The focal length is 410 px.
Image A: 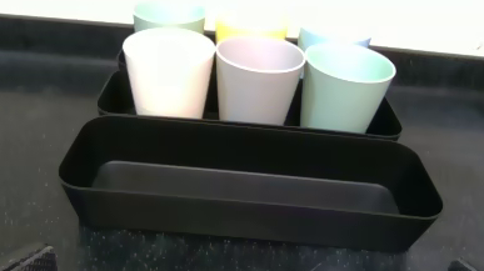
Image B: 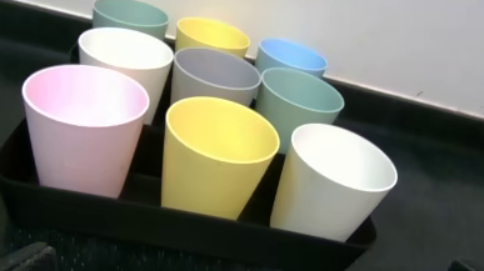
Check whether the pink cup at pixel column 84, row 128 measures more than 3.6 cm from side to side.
Yes.
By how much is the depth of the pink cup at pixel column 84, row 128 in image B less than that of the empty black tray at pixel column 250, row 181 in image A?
12.5 cm.
